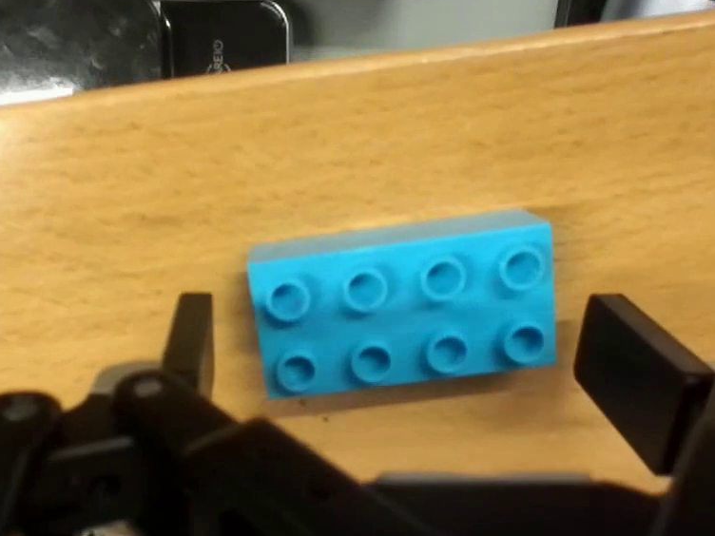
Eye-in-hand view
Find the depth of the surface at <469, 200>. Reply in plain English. I'd say 6.5 inches.
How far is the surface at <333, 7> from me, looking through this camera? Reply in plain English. Roughly 11.3 inches.
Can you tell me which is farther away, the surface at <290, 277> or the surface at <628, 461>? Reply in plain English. The surface at <628, 461> is more distant.
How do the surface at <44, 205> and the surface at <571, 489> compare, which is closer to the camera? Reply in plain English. The surface at <571, 489> is closer.
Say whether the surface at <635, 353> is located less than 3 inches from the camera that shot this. No.
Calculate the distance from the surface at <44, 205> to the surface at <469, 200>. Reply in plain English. Roughly 3.9 inches.
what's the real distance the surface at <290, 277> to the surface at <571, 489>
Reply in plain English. Around 2.9 inches, point to point.
